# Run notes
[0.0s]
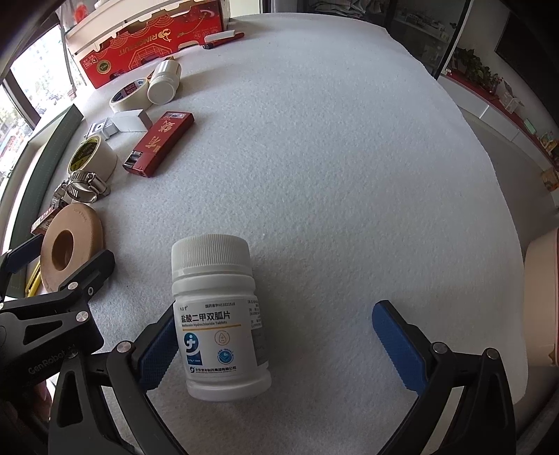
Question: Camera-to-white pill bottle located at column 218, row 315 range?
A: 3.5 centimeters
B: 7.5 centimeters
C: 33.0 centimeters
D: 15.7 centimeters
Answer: B

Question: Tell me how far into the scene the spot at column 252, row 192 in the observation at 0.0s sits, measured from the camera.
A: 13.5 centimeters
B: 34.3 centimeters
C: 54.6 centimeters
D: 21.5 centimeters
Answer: A

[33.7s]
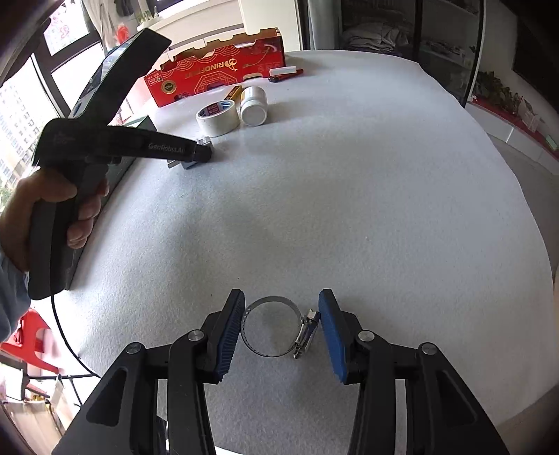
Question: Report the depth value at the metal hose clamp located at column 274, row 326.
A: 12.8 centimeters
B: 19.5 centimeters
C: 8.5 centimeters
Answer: A

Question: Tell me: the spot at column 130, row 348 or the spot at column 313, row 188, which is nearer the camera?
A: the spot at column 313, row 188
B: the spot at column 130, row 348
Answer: B

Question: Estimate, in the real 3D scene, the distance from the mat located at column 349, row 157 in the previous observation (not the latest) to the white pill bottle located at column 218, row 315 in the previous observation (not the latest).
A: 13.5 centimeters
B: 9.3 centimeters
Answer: A

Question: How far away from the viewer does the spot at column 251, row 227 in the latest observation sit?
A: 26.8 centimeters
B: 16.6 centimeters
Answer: B

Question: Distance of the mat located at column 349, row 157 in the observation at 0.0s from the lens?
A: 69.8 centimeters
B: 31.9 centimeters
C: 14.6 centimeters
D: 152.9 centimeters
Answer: C

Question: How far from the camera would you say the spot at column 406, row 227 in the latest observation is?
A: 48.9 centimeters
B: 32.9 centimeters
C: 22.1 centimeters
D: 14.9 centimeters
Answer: D

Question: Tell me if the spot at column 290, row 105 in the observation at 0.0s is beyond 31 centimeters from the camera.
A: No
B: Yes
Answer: A

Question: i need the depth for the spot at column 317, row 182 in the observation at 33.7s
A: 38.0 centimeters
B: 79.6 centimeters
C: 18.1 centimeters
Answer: C

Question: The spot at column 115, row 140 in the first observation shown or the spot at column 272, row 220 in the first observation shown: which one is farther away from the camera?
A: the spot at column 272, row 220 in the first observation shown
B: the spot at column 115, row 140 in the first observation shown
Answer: B

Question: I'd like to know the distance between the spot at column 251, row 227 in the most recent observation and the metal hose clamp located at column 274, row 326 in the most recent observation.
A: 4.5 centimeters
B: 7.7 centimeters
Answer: B

